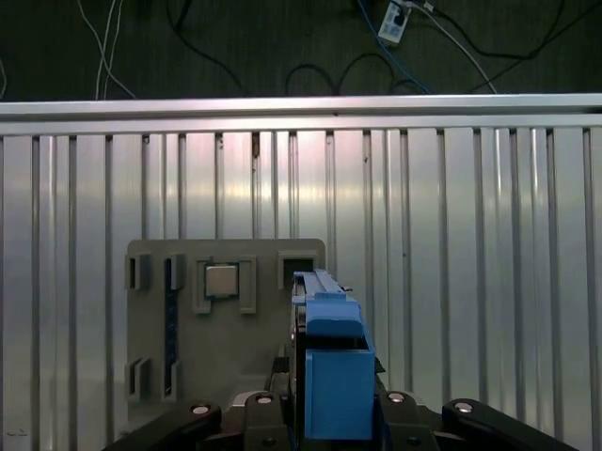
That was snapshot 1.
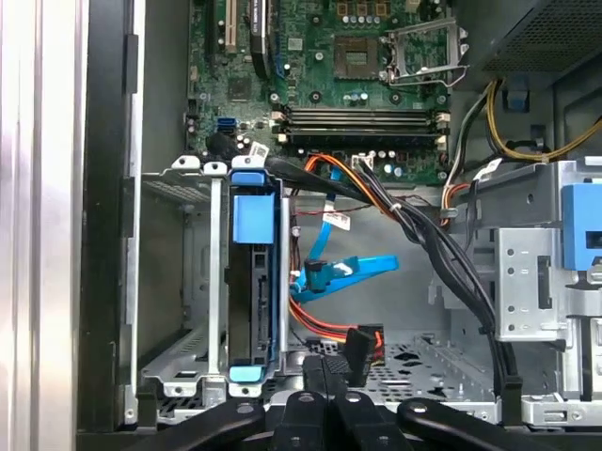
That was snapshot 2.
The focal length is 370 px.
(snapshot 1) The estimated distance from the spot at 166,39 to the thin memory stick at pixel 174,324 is 1205 mm.
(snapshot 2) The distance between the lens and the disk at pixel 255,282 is 207 mm.
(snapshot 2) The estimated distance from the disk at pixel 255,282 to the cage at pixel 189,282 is 170 mm.
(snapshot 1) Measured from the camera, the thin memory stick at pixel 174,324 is 385 mm away.
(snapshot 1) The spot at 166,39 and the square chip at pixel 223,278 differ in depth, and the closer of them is the square chip at pixel 223,278.
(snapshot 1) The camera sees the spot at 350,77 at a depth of 1259 mm.
